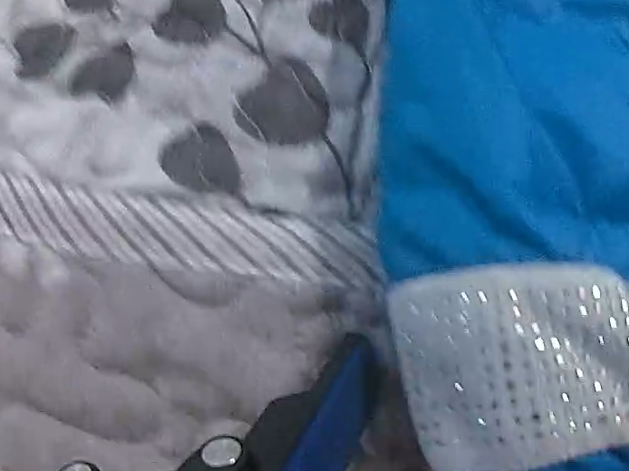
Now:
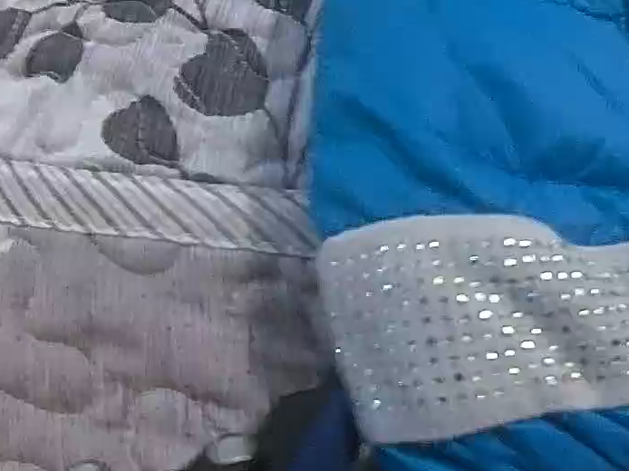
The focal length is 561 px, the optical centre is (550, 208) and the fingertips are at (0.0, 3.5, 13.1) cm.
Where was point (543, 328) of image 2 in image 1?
[610, 370]
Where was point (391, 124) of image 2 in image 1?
[466, 172]
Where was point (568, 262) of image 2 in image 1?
out of view
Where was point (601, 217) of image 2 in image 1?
out of view
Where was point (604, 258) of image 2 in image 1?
out of view
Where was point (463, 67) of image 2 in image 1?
[530, 112]
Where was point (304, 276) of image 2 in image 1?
[372, 310]
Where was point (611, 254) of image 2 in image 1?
out of view
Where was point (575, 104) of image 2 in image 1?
out of view
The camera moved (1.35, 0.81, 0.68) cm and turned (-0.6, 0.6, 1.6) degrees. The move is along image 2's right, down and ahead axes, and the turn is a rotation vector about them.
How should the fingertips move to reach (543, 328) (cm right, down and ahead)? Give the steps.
Same point in image 1: (610, 370)
Lens distortion: small
Corrected for the turn = (610, 370) rotated by (0.6, -0.6, -1.6) degrees = (608, 362)
Disparity in x = 608 - 543 = 65 px
Pixels from centre = 608 - 550 = 58 px
Depth = (focal length * move right - pixels from centre * move ahead) / disparity = (561 * 1.35 - 58 * 0.68) / 65 = (757.35 - 39.44) / 65 = 717.91 / 65 = 11.0 cm
Right of the camera = (x - centre x) * depth / focal length = (543 - 550) * 11.0 / 561 = -0.1 cm
Down from the camera = (y - centre y) * depth / focal length = (328 - 208) * 11.0 / 561 = 2.4 cm
Offset = (right, down, depth) - fingertips = (-0.1, 2.4, 11.0) - (0.0, 3.5, 13.1) = (-0.1, -1.1, -2.1) cm
Between the fingers? maybe
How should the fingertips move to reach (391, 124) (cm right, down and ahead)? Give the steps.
Same point in image 1: (466, 172)
Lens distortion: small
Corrected for the turn = (466, 172) rotated by (0.6, -0.6, -1.6) degrees = (459, 168)
Disparity in x = 459 - 391 = 68 px
Pixels from centre = 459 - 550 = -91 px
Depth = (focal length * move right - pixels from centre * move ahead) / disparity = (561 * 1.35 - (-91) * 0.68) / 68 = (757.35 - (-61.88)) / 68 = 819.23 / 68 = 12.0 cm
Right of the camera = (x - centre x) * depth / focal length = (391 - 550) * 12.0 / 561 = -3.4 cm
Down from the camera = (y - centre y) * depth / focal length = (124 - 208) * 12.0 / 561 = -1.8 cm
Offset = (right, down, depth) - fingertips = (-3.4, -1.8, 12.0) - (0.0, 3.5, 13.1) = (-3.4, -5.3, -1.1) cm
Between the fingers? no
